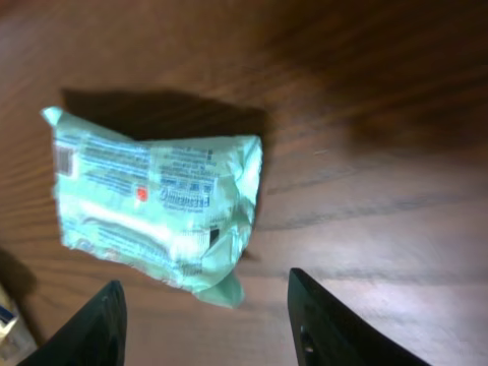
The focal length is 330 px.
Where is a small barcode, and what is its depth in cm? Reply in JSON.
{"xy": [64, 151], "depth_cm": 15.7}
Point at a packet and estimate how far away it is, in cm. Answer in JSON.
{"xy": [155, 197], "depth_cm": 13.4}
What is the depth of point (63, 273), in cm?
25.0
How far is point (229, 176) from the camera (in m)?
0.124
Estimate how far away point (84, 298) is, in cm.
24.5
